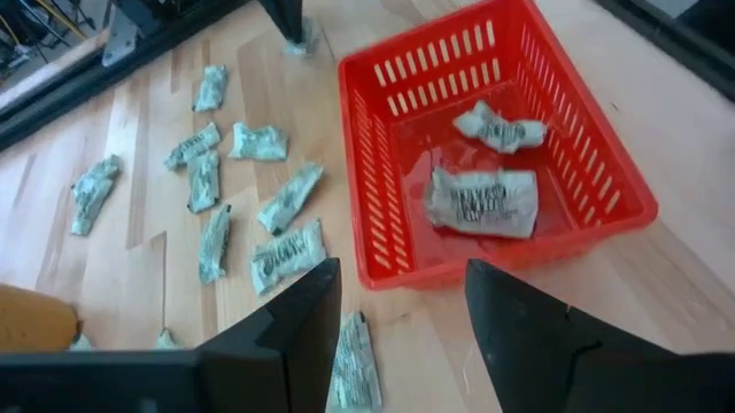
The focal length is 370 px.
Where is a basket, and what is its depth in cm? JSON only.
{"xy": [486, 55], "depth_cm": 22.8}
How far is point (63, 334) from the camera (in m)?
0.270
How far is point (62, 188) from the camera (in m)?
0.394
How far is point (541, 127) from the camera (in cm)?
20.1
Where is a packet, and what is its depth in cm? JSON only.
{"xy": [478, 202], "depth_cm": 19.6}
